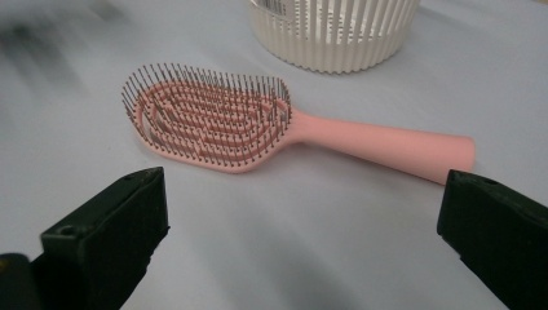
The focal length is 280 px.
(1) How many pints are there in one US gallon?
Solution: Eight pints
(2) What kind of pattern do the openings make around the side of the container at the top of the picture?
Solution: Narrow vertical slots
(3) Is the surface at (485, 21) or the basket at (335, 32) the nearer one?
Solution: The basket at (335, 32).
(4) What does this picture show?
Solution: A pink hairbrush lies on a pale surface in front of a cream slatted basket, with two dark gripper fingers at the sides of the view.
